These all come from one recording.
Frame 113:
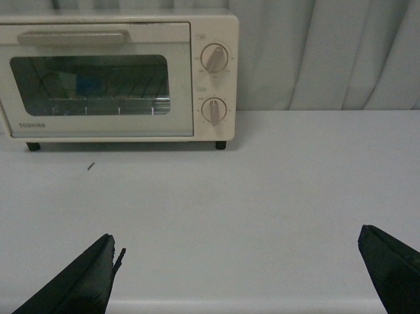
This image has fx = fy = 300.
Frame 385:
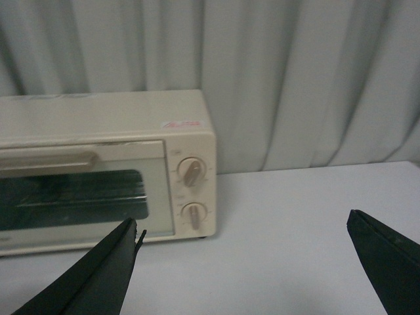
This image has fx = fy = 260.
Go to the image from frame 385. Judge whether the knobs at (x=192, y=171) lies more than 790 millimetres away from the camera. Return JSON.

{"answer": false}

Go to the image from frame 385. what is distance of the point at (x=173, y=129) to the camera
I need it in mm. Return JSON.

{"answer_mm": 326}

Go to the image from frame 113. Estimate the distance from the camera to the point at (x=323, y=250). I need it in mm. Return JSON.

{"answer_mm": 331}

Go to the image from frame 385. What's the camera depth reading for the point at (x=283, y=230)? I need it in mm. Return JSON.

{"answer_mm": 455}

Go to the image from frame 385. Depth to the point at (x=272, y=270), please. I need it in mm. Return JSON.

{"answer_mm": 383}

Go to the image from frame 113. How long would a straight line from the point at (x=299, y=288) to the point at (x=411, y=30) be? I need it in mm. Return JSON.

{"answer_mm": 543}

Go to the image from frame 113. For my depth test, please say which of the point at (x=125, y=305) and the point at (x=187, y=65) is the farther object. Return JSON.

{"answer": "point at (x=187, y=65)"}

